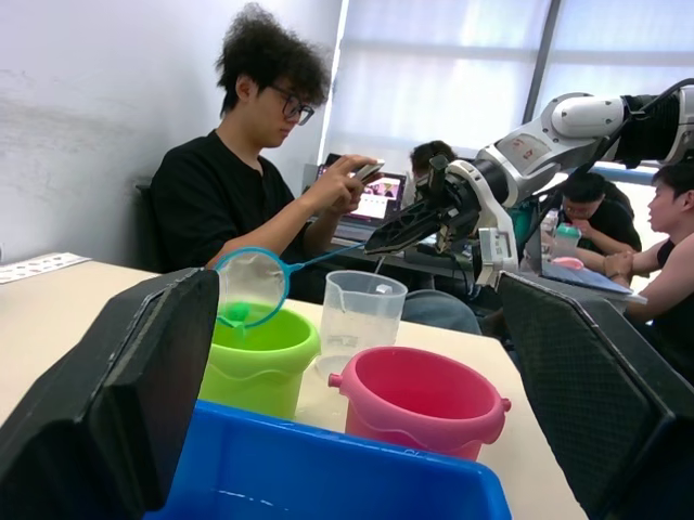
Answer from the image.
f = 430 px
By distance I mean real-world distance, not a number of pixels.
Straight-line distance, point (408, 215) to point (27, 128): 62.9 centimetres.
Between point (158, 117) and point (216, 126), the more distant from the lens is point (216, 126).
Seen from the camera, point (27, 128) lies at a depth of 65.1 centimetres.
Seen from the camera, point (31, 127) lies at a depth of 65.7 centimetres.
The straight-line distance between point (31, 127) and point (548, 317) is 81.4 centimetres.
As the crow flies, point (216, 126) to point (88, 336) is 113.0 centimetres.
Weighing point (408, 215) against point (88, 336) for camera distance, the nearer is point (88, 336).
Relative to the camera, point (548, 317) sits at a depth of 7.6 centimetres.
